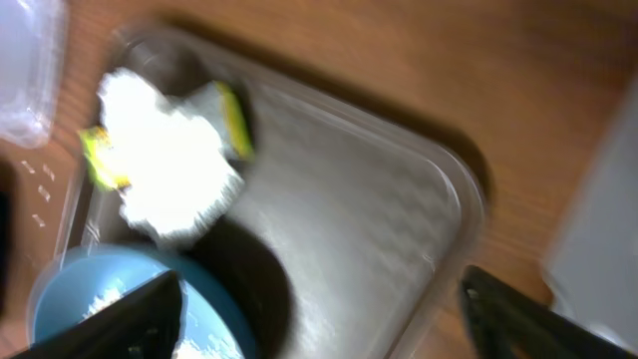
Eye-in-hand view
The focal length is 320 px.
The side-to-side move that centers the gripper on the light-blue bowl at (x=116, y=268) is 17 centimetres left.
The approach depth from the fingertips to the light-blue bowl is about 14 centimetres.
